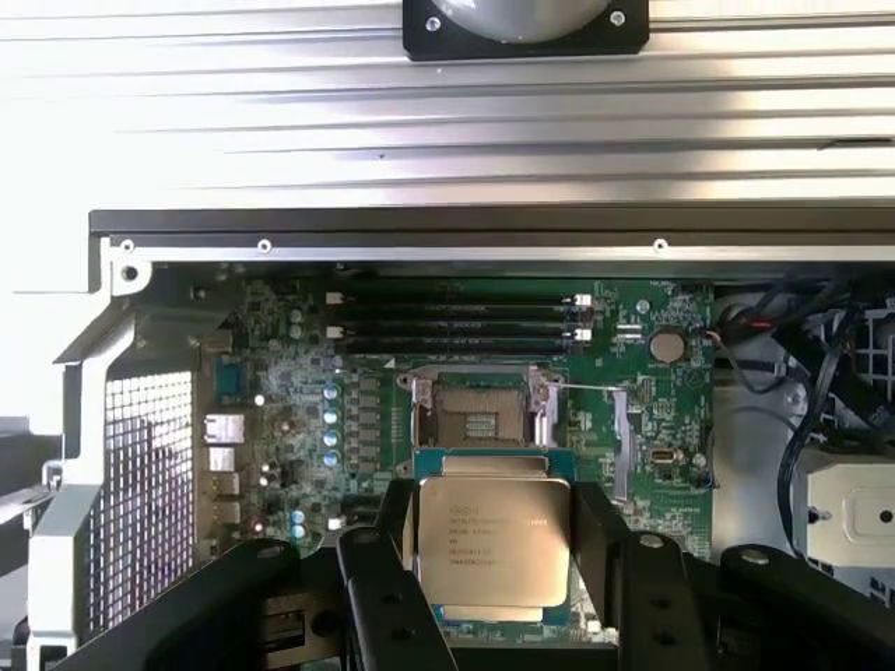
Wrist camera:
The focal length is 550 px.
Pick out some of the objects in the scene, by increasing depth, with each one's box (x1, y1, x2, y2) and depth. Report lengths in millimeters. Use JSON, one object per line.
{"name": "silver metal box", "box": [793, 447, 895, 568], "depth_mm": 251}
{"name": "black cable", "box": [715, 275, 828, 299], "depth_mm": 339}
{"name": "black cable", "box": [716, 344, 811, 396], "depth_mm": 345}
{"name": "green motherboard", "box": [206, 275, 713, 640], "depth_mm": 345}
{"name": "black computer fan", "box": [403, 0, 649, 62], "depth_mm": 353}

